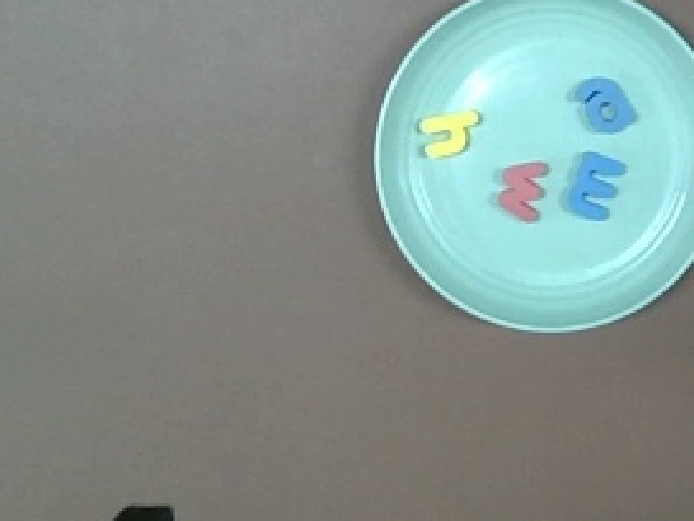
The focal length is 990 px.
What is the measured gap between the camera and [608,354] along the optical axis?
1.924ft

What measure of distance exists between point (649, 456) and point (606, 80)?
23.2 centimetres

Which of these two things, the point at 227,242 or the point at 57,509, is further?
the point at 57,509

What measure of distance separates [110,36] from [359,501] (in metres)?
0.32

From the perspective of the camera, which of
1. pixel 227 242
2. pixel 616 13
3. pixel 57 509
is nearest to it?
pixel 616 13

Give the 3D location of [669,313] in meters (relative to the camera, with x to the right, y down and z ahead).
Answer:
(0.194, 0.033, 0.574)

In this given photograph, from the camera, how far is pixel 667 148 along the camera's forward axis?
0.55m

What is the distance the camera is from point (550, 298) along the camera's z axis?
57.7 centimetres

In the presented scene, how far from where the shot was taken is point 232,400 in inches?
25.16

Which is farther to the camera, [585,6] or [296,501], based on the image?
[296,501]

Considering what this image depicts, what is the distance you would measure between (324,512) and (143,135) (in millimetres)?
257

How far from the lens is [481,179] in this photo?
0.58 metres

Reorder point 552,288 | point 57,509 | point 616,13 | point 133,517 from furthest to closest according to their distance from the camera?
1. point 57,509
2. point 552,288
3. point 616,13
4. point 133,517

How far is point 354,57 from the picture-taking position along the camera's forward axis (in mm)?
585

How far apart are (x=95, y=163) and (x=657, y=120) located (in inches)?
13.30

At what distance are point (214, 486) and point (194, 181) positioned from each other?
192 millimetres

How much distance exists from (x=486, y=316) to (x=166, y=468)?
0.23 meters

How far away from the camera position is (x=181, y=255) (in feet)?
2.06

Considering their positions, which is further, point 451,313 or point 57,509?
point 57,509

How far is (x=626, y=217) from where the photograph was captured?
56.4 cm

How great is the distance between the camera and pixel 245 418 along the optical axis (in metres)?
0.64

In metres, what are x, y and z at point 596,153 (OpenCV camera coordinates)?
(0.145, -0.062, 0.559)

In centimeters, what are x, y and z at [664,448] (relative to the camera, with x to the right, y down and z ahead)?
(19.5, 11.6, 59.0)
